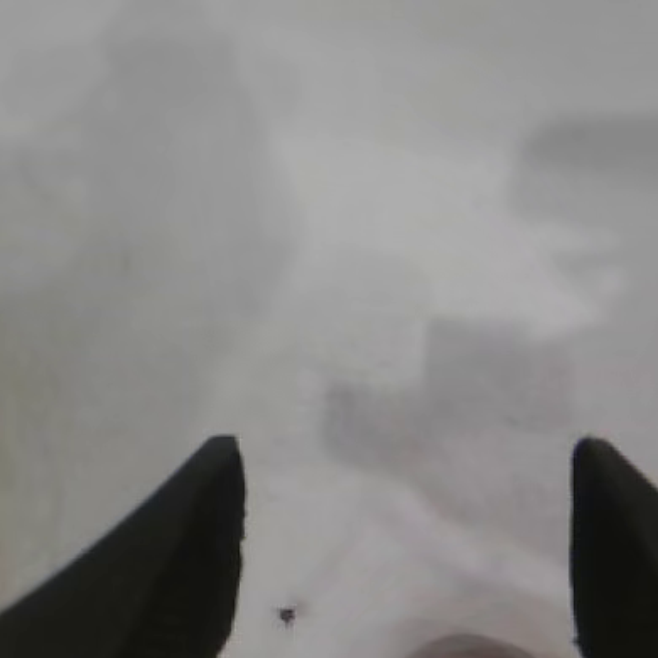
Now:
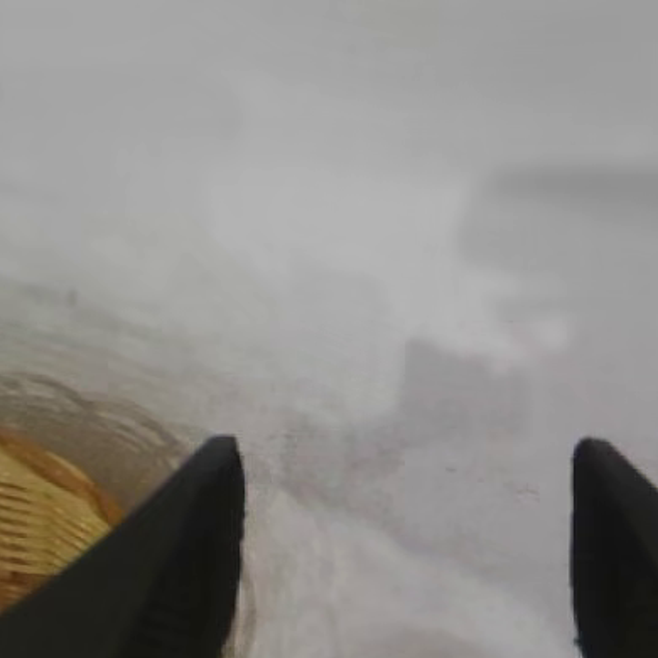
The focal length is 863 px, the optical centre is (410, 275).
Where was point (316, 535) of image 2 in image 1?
[341, 501]
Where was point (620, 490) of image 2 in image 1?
on the gripper
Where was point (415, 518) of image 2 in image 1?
[444, 485]
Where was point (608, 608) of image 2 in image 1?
on the gripper
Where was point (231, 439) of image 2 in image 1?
on the gripper
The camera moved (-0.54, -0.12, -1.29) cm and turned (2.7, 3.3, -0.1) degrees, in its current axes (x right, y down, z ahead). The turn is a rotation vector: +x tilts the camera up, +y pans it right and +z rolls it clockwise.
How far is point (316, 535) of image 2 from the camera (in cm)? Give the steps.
Match in image 1: (341, 501)
Lens distortion: small
Without the rotation = (341, 501) rotated by (-2.7, -3.3, 0.1) degrees = (289, 546)
Parallax in x = 289 - 316 = -27 px
Pixels from centre = 289 - 410 = -121 px
Depth = (focal length * move right - pixels from centre * move ahead) / parallax = (863 * (-0.54) - (-121) * (-1.29)) / (-27) = (-466.02 - 156.09) / (-27) = -622.11 / (-27) = 23.0 cm
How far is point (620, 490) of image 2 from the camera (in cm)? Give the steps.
Match in image 1: it moves with the camera, so can't triangulate
Estimated depth ≈ 10.3 cm
